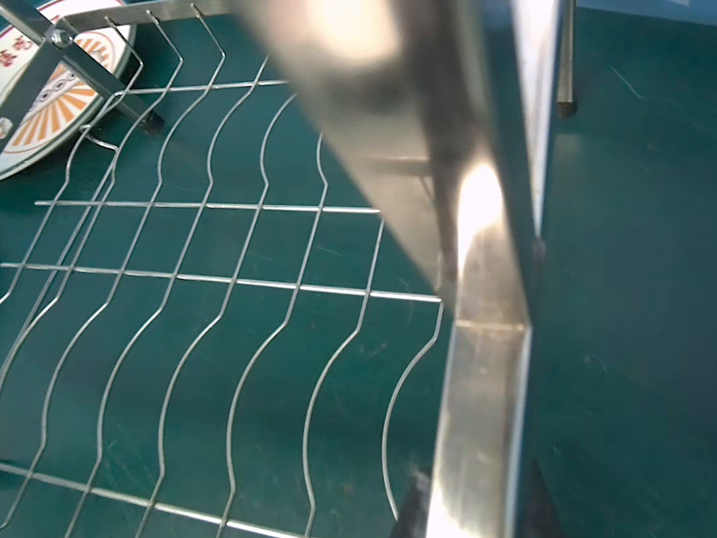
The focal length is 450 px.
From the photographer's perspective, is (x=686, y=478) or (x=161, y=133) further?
(x=161, y=133)

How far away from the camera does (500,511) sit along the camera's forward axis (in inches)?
2.44

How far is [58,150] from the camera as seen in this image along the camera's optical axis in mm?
398

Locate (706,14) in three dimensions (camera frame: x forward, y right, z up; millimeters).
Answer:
(211, 198, 136)

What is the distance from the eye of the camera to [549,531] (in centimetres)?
6.2

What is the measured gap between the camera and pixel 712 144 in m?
0.191

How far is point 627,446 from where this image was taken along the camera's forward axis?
17.1 centimetres

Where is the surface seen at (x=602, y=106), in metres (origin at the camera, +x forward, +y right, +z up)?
(0.224, 0.137, 0.086)

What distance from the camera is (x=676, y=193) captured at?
0.191 m

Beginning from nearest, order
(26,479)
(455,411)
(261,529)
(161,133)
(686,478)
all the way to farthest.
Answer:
1. (455,411)
2. (686,478)
3. (261,529)
4. (26,479)
5. (161,133)

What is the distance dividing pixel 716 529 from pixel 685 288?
9.0 cm

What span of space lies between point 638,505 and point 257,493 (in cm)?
17.2

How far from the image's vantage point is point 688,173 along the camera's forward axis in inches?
7.56

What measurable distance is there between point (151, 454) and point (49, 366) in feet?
0.291

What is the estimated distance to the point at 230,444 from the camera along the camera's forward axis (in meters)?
0.246

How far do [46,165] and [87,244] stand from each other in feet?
0.340

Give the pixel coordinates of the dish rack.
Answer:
[482, 403]

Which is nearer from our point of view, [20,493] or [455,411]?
[455,411]
